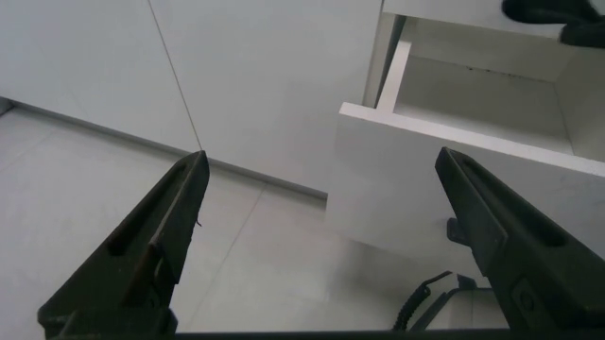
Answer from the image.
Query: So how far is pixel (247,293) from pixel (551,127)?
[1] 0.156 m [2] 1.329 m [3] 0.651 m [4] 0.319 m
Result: 3
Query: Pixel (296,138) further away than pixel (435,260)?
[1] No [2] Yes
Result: 2
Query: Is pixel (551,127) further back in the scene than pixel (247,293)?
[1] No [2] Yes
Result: 1
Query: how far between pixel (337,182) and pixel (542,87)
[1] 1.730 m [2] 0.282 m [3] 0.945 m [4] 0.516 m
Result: 4
